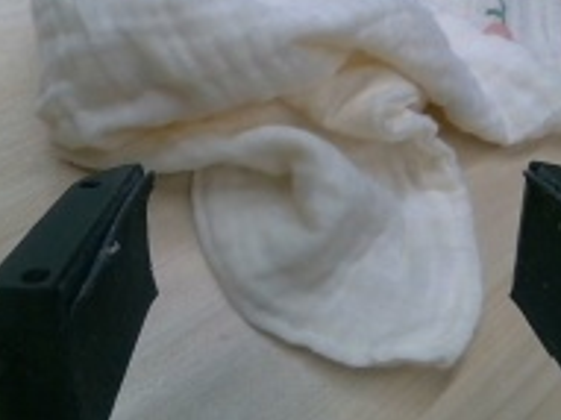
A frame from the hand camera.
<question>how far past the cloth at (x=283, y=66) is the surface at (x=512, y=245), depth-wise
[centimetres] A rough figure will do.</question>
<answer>Approximately 3 centimetres.</answer>
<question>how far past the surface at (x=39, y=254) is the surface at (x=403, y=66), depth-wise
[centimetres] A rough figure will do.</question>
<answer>Approximately 10 centimetres.</answer>
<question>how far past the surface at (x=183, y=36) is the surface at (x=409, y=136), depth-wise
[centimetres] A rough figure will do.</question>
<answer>Approximately 3 centimetres.</answer>
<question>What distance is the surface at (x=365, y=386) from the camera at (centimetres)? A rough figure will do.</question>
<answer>Approximately 15 centimetres.</answer>
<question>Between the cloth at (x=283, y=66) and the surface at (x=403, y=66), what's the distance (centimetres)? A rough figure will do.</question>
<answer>Approximately 4 centimetres.</answer>
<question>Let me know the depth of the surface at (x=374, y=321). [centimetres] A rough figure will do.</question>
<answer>Approximately 16 centimetres.</answer>
